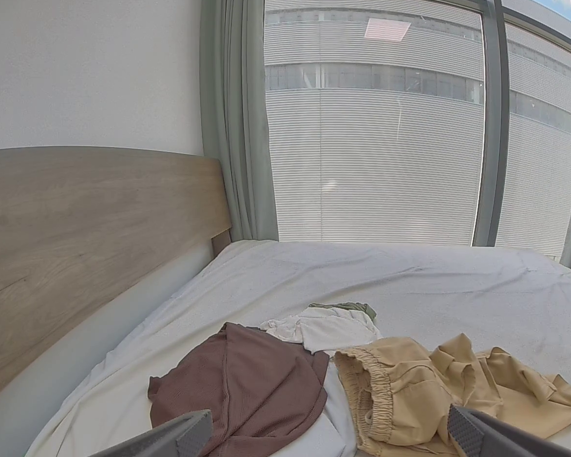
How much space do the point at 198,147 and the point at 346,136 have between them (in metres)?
0.827

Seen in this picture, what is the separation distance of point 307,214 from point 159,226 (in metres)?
0.920

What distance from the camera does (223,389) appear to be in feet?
1.125

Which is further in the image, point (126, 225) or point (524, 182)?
point (524, 182)

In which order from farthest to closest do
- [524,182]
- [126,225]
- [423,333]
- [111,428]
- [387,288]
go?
1. [524,182]
2. [387,288]
3. [126,225]
4. [423,333]
5. [111,428]

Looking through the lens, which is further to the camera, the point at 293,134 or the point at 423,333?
the point at 293,134

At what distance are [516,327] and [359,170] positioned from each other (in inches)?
46.84

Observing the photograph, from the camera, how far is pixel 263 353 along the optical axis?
43.1 cm

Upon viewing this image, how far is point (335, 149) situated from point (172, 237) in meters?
1.033

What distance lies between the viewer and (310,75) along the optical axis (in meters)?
1.436

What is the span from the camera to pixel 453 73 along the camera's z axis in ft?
4.226

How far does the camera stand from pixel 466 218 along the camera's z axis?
1419 millimetres

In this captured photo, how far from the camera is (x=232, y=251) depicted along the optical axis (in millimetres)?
1270

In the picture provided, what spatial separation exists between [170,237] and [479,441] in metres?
0.983

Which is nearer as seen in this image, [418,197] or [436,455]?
[436,455]

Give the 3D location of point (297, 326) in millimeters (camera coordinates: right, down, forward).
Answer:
(25, 218, 540)

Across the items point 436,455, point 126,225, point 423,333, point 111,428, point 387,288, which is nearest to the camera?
point 436,455

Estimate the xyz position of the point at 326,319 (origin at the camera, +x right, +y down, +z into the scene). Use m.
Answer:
(0.090, 0.202, 0.533)

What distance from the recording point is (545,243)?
122.4 centimetres

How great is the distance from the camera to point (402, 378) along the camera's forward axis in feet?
0.949

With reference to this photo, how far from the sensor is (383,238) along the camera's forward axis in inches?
59.70

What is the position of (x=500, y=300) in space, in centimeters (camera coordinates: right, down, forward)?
(69.8, 20.3, 62.0)

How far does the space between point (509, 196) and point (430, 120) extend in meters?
0.696
